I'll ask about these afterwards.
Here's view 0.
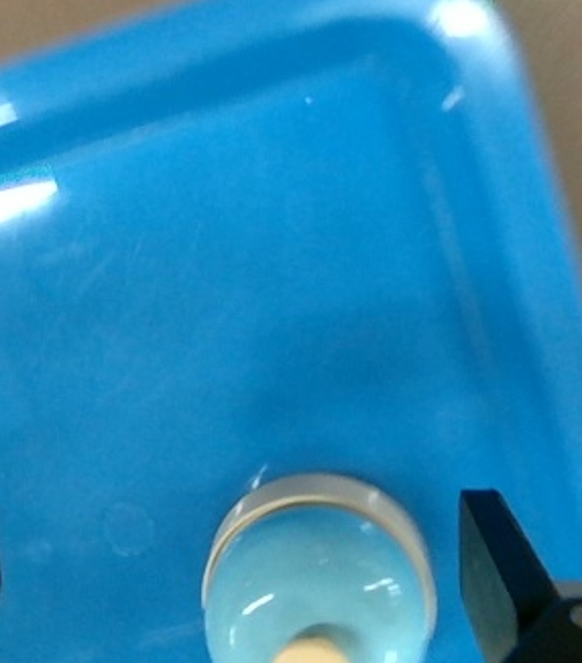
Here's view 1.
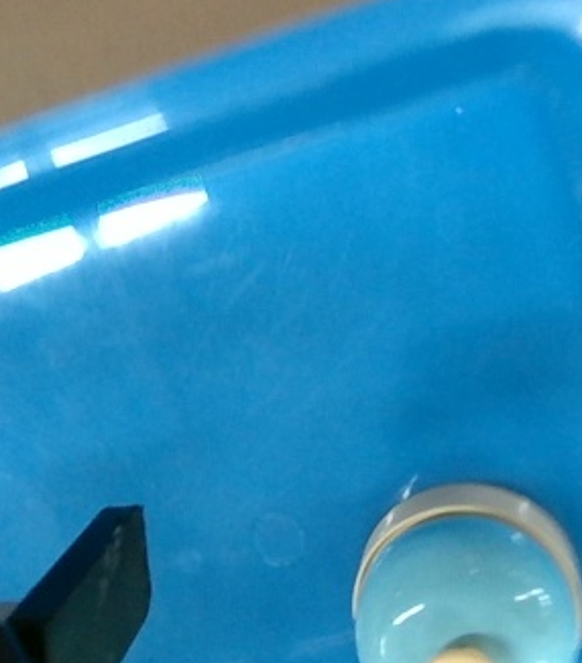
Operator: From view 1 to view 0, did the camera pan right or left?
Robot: Right
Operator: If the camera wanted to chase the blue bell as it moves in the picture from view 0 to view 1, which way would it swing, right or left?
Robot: Right
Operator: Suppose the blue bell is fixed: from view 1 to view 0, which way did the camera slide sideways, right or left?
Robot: Right
